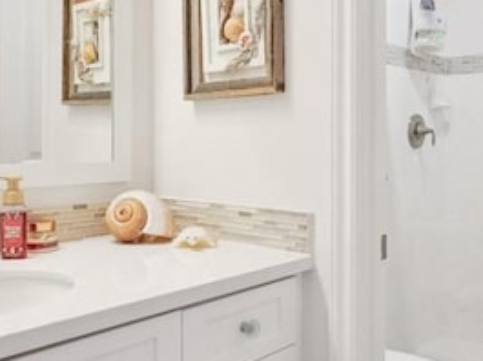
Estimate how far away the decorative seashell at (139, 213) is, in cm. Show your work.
Edge pixels: (104, 218), (173, 218)
True size ≈ 17.6 cm
Size in the image = 173 - 104 = 69 px
Focal length ≈ 560 px
Depth = focal length × true size / size in the image = 560 × 17.6 / 69 = 142.8 cm
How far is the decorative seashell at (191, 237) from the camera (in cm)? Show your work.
Edge pixels: (173, 238), (216, 243)
True size ≈ 10.7 cm
Size in the image = √((216 - 173)² + (243 - 238)²) = 43 px
Depth = focal length × true size / size in the image = 560 × 10.7 / 43 = 139.3 cm
